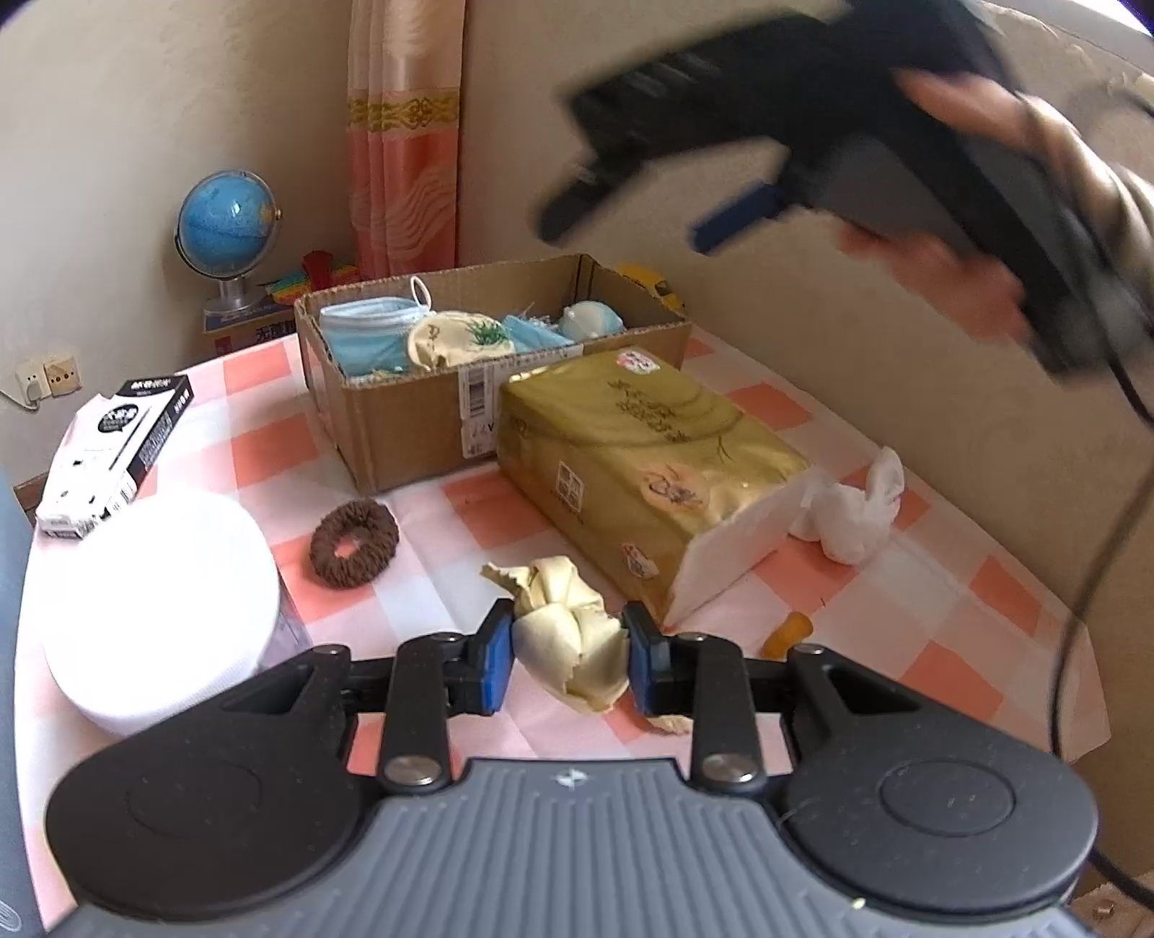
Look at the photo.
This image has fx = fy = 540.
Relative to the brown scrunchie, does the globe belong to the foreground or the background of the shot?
the background

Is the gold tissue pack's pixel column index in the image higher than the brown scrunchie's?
yes

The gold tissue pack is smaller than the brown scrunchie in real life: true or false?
false

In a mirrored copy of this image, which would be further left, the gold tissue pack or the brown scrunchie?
the gold tissue pack

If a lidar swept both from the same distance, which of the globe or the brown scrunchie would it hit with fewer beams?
the brown scrunchie

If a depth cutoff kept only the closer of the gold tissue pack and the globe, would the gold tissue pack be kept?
yes

